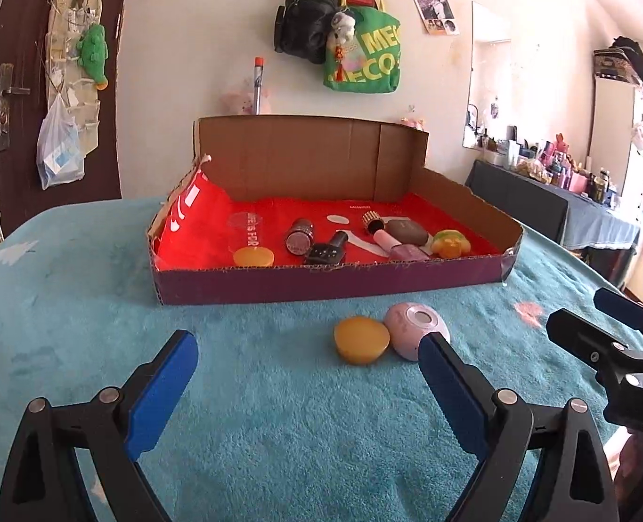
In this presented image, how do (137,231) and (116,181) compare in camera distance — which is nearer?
(137,231)

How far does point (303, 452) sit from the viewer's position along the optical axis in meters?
0.125

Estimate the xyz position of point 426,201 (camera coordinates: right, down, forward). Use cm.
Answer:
(16.8, -9.5, 43.9)

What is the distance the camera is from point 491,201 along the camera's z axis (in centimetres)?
124.4

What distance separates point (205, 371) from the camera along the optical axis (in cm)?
16.3

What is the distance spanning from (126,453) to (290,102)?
131.0cm

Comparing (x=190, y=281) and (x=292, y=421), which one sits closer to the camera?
(x=292, y=421)

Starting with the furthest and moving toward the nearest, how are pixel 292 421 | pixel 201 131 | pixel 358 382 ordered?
pixel 201 131 → pixel 358 382 → pixel 292 421

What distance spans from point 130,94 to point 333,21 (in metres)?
0.954

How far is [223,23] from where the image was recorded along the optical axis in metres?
0.891

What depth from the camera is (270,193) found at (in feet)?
1.445

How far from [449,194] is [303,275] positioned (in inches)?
10.97

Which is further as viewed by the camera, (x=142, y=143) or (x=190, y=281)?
(x=142, y=143)

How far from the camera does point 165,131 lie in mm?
1094

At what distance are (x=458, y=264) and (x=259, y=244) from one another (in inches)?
8.13

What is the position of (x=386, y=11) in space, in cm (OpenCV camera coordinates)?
(32.0, -113.9, 94.3)

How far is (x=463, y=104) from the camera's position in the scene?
1.211 m

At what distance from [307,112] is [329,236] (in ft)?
3.377

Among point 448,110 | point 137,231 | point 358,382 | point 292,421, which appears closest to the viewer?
point 292,421

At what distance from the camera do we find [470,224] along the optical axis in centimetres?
34.3

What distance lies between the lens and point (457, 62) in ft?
3.593

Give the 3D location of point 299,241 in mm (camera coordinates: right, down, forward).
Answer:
(-22, -20, 287)

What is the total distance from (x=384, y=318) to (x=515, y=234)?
0.625 feet
